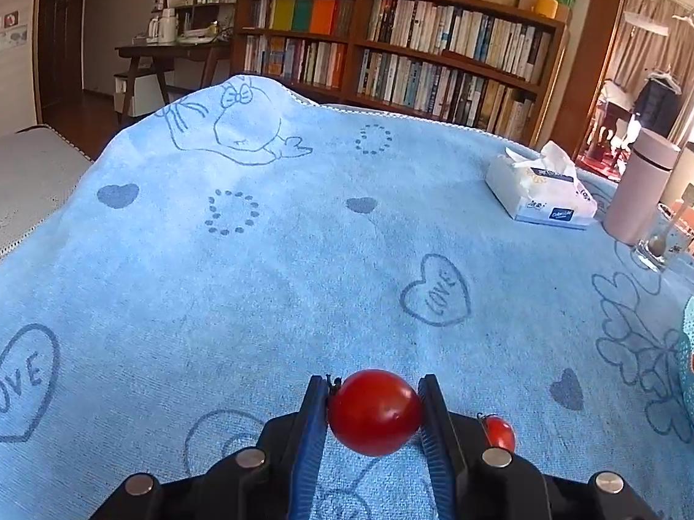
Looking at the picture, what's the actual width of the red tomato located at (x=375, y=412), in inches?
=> Around 1.1 inches across.
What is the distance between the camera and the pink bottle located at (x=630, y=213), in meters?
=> Roughly 0.420 meters from the viewpoint.
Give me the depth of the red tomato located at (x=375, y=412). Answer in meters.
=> Its depth is about 0.108 meters.
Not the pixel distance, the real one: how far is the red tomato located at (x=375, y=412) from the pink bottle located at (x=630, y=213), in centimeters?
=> Close to 49.0 centimeters.
